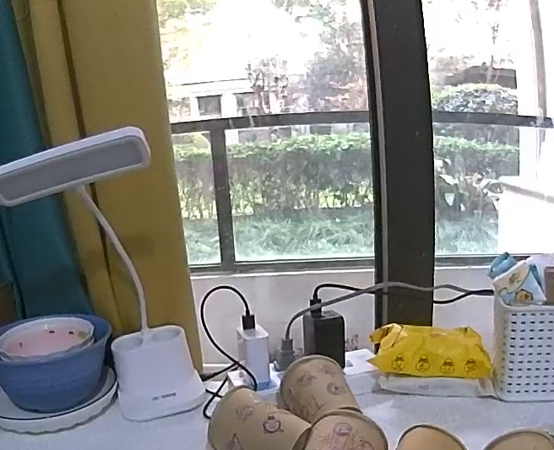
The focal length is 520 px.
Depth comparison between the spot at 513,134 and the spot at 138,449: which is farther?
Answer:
the spot at 513,134
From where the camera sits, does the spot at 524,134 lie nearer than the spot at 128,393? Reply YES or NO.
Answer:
NO
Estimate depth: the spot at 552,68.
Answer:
about 2.30 metres
